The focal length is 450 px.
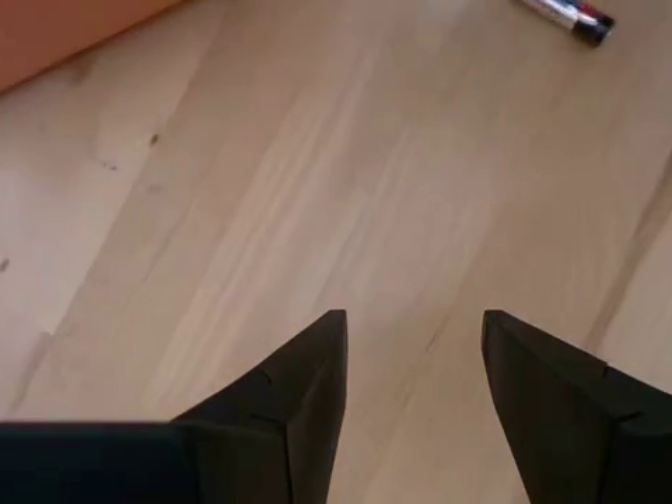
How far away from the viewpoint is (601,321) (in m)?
0.157

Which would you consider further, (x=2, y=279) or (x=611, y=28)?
(x=2, y=279)

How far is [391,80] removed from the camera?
18.7 cm

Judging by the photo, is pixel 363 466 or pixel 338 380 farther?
pixel 363 466

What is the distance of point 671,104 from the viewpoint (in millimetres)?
162

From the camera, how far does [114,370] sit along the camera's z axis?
0.196 metres

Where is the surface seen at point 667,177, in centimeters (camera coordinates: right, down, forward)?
(12.4, -2.8, 15.9)

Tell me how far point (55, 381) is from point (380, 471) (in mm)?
142

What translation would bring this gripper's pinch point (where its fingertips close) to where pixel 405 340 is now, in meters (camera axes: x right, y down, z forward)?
(0.007, 0.014, 0.064)

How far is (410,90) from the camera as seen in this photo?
18.5 cm

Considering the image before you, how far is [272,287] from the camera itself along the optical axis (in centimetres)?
18.6

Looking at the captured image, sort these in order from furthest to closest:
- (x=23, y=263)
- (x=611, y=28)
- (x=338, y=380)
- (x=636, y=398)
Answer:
(x=23, y=263) > (x=611, y=28) > (x=338, y=380) > (x=636, y=398)

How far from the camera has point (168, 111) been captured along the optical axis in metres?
0.208

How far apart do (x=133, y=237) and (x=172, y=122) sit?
0.053 metres

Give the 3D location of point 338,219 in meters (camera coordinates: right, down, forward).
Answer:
(0.001, -0.013, 0.184)

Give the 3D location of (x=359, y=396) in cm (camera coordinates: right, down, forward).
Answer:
(0.9, 5.5, 17.3)

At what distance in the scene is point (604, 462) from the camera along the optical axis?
0.057m

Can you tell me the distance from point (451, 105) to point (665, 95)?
8.2 cm

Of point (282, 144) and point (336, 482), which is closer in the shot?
point (336, 482)

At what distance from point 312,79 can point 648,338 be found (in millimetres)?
166

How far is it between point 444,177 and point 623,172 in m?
0.068

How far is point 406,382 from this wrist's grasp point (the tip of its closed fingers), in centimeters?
6.9

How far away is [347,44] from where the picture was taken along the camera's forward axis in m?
0.194

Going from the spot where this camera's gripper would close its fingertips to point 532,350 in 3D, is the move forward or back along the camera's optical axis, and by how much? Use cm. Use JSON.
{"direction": "back", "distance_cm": 2.9}

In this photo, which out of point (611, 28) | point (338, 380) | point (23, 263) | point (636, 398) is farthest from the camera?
point (23, 263)

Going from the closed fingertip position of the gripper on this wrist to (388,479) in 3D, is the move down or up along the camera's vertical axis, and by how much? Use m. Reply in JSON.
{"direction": "down", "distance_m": 0.064}

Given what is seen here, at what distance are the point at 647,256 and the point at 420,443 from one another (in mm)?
109
